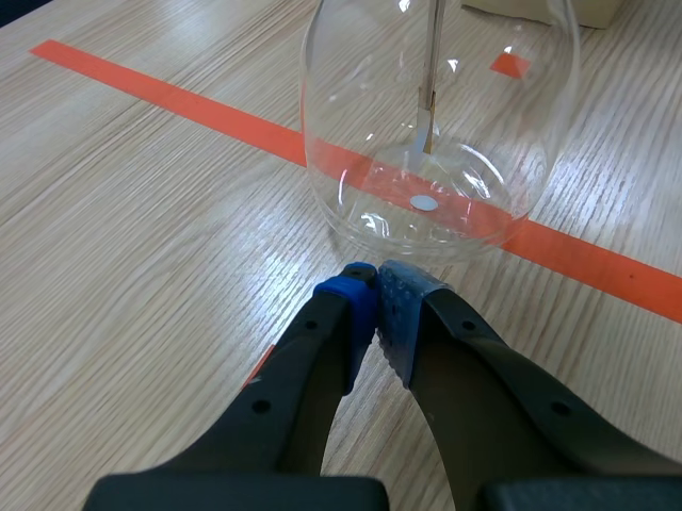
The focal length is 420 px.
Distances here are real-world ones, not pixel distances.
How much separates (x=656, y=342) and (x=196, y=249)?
7.22 inches

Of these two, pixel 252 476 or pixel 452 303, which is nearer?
pixel 252 476

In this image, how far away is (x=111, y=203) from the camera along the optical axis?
212mm

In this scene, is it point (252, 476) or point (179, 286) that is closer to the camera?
point (252, 476)

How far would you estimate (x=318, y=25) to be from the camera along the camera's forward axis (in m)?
0.289

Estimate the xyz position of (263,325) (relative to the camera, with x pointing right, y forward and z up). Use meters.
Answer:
(-0.031, 0.164, -0.024)

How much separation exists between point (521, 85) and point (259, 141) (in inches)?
5.78

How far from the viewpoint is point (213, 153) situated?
224mm

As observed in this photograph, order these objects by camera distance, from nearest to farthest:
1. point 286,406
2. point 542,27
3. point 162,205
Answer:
point 286,406 < point 162,205 < point 542,27

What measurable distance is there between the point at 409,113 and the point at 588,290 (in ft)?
0.417

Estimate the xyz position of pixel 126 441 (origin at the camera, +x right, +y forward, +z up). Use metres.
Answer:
(-0.076, 0.144, -0.062)

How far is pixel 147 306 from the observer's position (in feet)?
0.574

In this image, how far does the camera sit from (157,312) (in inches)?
6.79

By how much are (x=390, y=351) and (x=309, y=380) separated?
6.1 cm

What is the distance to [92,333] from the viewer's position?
0.170m

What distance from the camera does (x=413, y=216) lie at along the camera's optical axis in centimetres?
18.5

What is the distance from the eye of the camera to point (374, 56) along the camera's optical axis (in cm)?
25.9
